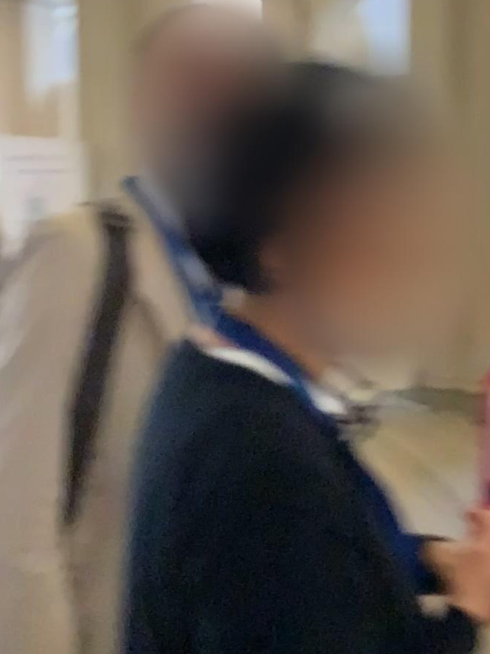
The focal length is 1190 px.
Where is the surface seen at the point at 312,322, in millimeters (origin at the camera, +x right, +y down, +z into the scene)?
(55, -4, 971)

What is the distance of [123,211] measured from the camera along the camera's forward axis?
1585mm

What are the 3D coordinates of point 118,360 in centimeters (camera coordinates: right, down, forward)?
(-16, 4, 154)

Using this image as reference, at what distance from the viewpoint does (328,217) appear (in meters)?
0.91

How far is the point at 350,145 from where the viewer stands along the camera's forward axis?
90 cm

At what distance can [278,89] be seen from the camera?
0.91 metres

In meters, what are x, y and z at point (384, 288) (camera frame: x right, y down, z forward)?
(0.11, -0.03, 0.94)

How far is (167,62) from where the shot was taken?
1575 mm

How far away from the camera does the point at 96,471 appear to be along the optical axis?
1539 mm

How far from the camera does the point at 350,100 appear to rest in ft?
2.98

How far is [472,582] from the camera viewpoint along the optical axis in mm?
1055

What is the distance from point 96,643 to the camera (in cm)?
154
